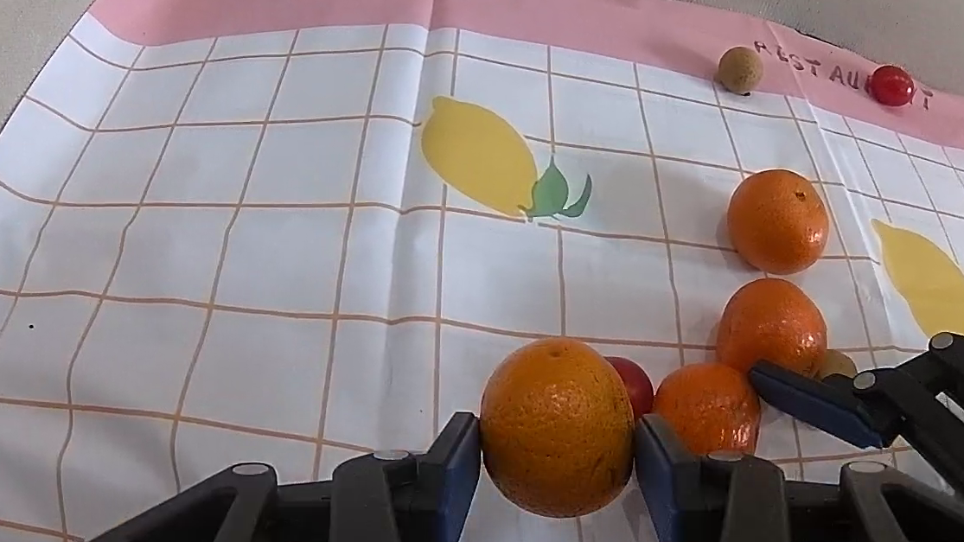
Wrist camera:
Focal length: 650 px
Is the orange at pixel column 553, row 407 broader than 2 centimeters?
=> Yes.
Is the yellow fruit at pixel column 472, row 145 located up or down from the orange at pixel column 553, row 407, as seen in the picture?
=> Up.
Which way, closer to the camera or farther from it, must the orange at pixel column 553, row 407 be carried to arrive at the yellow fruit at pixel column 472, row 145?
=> Farther.
